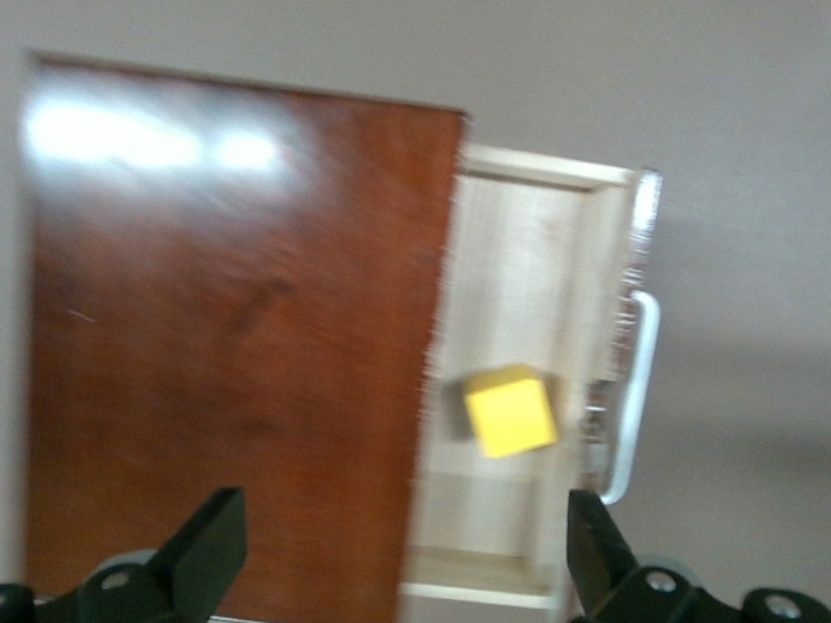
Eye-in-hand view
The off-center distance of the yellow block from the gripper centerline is 0.057 meters to the right.
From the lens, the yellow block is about 0.386 meters away.
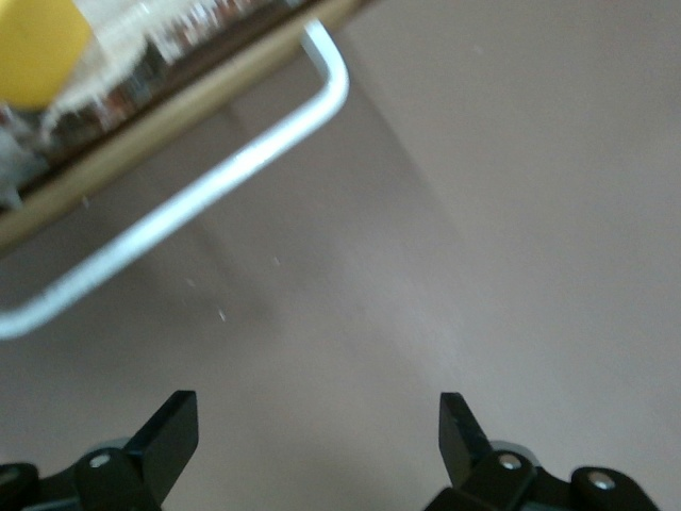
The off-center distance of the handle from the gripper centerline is 0.082 meters to the left.
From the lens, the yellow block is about 0.143 meters away.
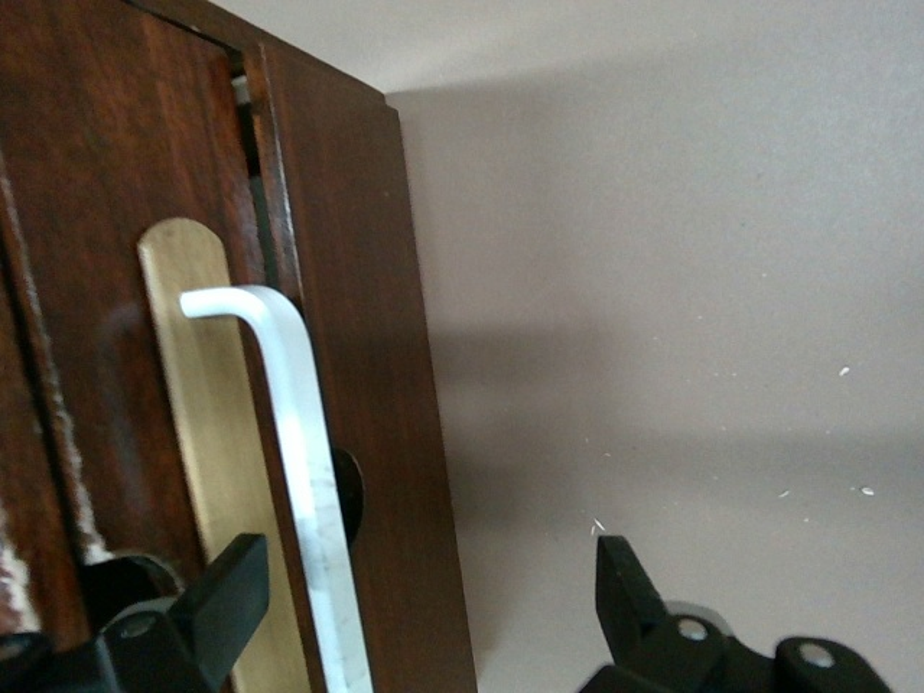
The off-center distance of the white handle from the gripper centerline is 0.039 meters to the left.
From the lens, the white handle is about 0.147 meters away.
